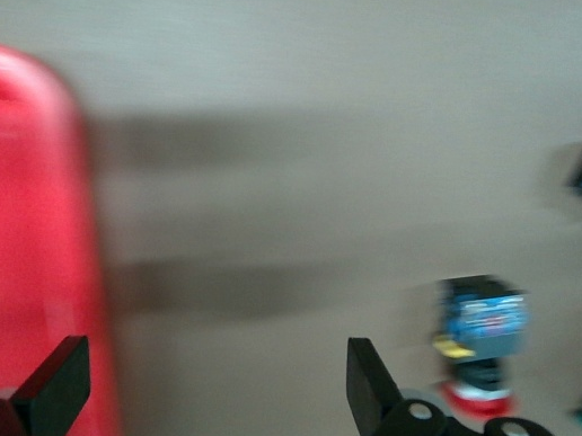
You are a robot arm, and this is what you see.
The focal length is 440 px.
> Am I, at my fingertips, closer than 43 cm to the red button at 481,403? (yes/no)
Yes.
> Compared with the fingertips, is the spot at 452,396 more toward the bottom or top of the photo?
Bottom.
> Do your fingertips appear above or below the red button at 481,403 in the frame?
Above.
